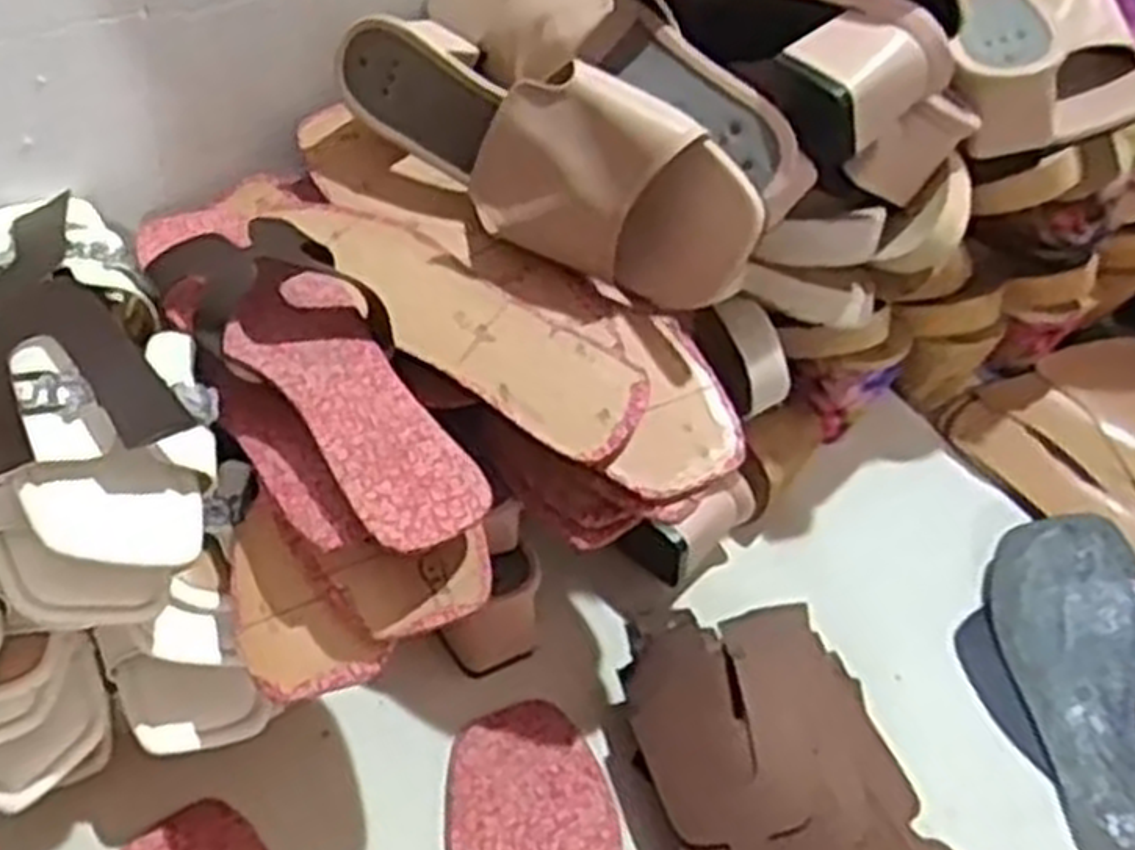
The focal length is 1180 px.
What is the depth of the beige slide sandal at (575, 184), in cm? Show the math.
Edges: (337, 61), (758, 242)
True size ≈ 23.3 cm
Size in pixels = √((758 - 337)² + (242 - 61)²) = 458 px
Depth = focal length × true size / size in pixels = 1180 × 23.3 / 458 = 60.0 cm
